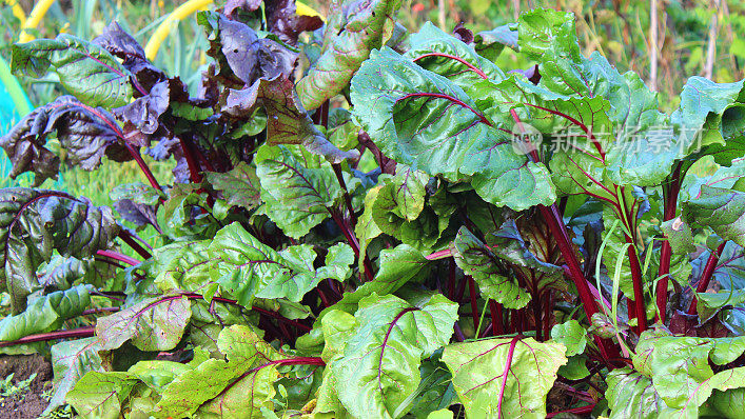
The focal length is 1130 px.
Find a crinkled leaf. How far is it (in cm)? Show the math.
Pixel: (444, 131)
Endpoints: (357, 74), (551, 202)
Span in the image = √((551 - 357)² + (202 - 74)²) = 232 px
Actual span ≈ 21.0 cm
Depth = focal length × actual span / span in the image = 1130 × 21.0 / 232 = 102.3 cm
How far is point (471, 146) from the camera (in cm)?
102.2
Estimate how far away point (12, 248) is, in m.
1.187
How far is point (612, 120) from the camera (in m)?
1.018
